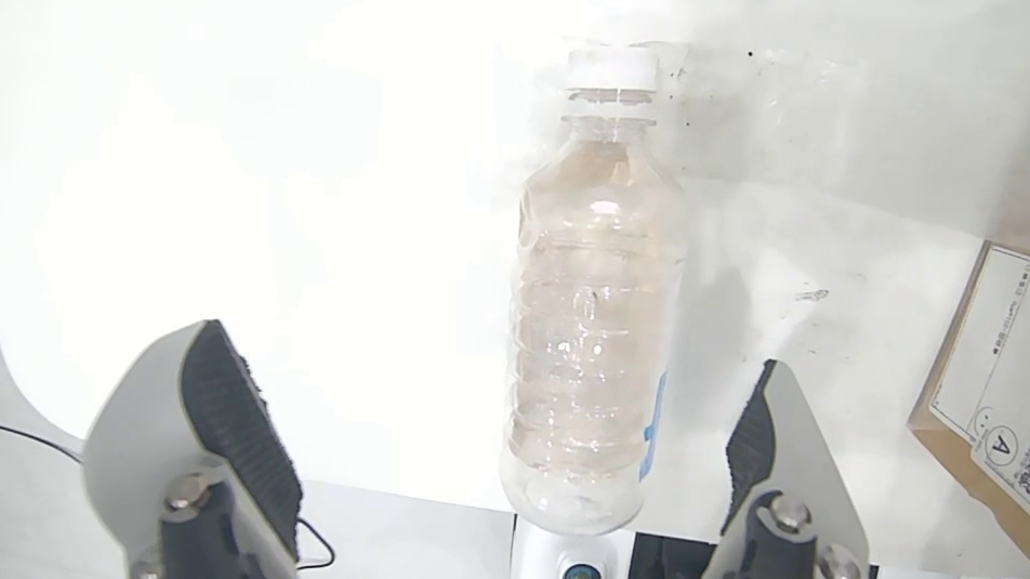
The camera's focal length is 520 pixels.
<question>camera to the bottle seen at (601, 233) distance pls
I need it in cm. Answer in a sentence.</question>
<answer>The bottle seen at (601, 233) lies at roughly 17.1 cm from the camera.</answer>
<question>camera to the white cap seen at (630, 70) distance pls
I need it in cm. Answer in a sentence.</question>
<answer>The white cap seen at (630, 70) lies at roughly 15.8 cm from the camera.</answer>
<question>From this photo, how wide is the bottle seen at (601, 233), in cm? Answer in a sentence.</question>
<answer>The estimated width of the bottle seen at (601, 233) is 5.8 cm.</answer>
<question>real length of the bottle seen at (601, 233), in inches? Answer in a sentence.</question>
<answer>Lengthwise, the bottle seen at (601, 233) comes in at around 7.0 in.</answer>
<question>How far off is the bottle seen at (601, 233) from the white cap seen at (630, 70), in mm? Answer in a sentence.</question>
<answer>The estimated distance from the bottle seen at (601, 233) to the white cap seen at (630, 70) is 50 mm.</answer>
